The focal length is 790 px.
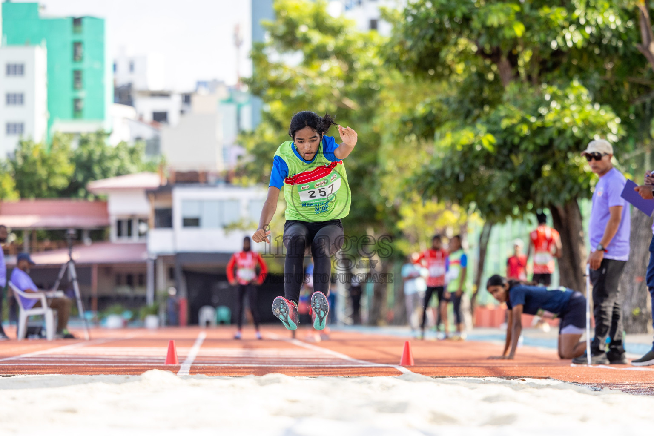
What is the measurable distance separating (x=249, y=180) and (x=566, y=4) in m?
19.8

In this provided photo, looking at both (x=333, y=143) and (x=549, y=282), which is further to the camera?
(x=549, y=282)

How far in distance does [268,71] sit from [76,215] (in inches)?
957

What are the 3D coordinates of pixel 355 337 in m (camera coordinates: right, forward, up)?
(0.64, 17.70, -2.65)

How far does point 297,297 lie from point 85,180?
52036 mm

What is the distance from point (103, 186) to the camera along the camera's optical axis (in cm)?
4466

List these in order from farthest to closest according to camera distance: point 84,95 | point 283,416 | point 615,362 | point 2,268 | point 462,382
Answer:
point 84,95 → point 2,268 → point 615,362 → point 462,382 → point 283,416

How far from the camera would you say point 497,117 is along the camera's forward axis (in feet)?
42.4

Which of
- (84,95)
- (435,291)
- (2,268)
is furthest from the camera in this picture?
(84,95)

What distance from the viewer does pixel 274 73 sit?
2705 cm

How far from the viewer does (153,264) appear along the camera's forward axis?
43.2m

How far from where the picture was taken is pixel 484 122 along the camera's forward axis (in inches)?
521

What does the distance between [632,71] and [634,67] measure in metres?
0.10

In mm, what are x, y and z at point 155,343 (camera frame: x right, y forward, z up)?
(-2864, 13242, -2098)

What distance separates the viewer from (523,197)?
13.5m

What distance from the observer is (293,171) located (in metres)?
6.39

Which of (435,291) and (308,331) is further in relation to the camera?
(308,331)

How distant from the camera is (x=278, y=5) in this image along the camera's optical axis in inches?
1122

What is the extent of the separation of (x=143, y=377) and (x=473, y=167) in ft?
31.4

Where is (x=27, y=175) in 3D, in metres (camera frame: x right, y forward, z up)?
(-20.07, 53.22, 2.87)

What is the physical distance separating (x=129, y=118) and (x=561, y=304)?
2825 inches

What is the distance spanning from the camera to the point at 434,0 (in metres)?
13.4

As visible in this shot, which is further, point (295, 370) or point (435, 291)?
point (435, 291)
